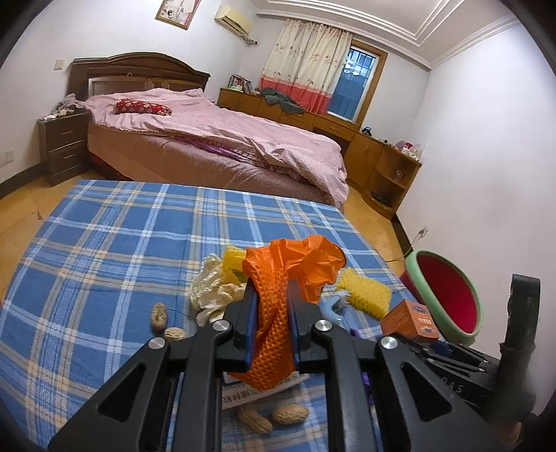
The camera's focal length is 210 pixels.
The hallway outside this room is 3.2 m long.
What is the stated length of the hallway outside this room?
3.2 m
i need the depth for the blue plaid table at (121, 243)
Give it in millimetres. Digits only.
205
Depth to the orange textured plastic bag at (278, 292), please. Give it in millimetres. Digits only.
107
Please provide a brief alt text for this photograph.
A cluttered plaid-covered surface stands in front of a bed in a bright bedroom.
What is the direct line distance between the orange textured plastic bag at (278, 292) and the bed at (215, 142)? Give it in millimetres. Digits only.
965
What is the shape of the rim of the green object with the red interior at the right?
The rim is round.
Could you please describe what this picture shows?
The picture shows a bedroom with a wooden-headboard bed and a curtained window, with assorted colourful items on a blue plaid surface and black mechanical parts in the foreground.
